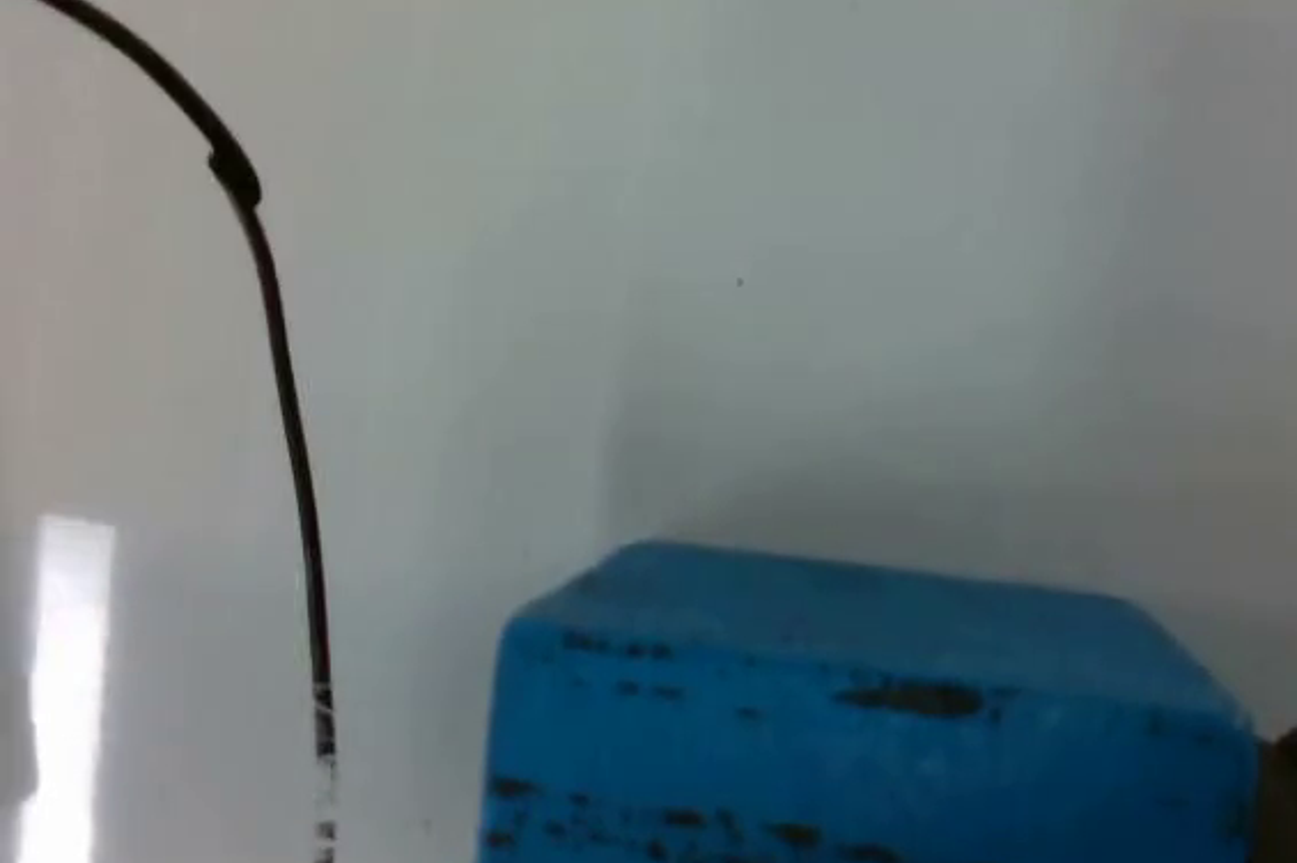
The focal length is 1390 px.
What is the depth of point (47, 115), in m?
0.158
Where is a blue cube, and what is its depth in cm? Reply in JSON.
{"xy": [767, 760], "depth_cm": 9.5}
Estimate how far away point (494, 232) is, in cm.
15.1
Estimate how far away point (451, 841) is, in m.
0.152
